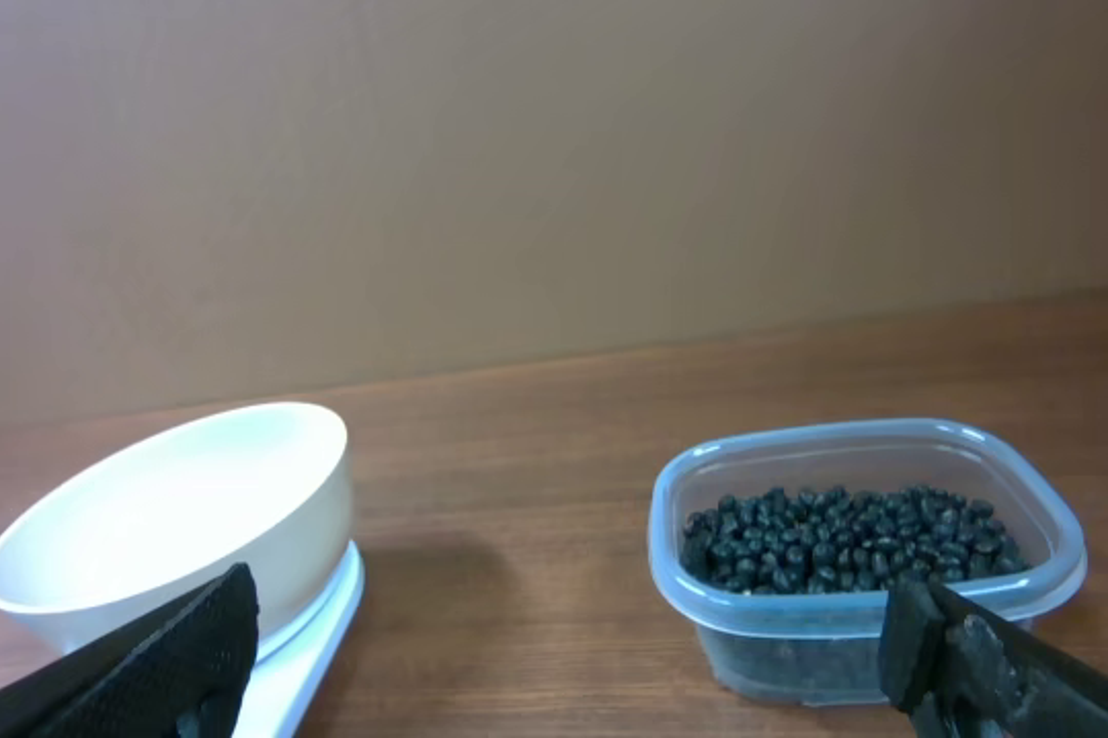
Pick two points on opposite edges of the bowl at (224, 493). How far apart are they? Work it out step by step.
Physical size: about 16.7 cm
Edges: (14, 524), (348, 531)
Size in the image = sqrt((348 - 14)^2 + (531 - 524)^2) = 334 px
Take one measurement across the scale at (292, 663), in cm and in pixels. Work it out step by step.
Physical size: about 2.8 cm
Edges: (279, 631), (331, 657)
Size in the image = sqrt((331 - 279)^2 + (657 - 631)^2) = 58 px
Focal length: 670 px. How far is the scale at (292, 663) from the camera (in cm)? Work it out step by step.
Distance = focal length * physical size / size in the image = 670 * 2.8 / 58 = 32.3 cm
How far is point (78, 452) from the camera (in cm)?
65.3
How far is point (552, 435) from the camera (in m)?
0.518
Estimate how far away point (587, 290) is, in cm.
61.6
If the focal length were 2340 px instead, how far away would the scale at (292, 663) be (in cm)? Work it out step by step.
Distance = focal length * physical size / size in the image = 2340 * 2.8 / 58 = 113.0 cm
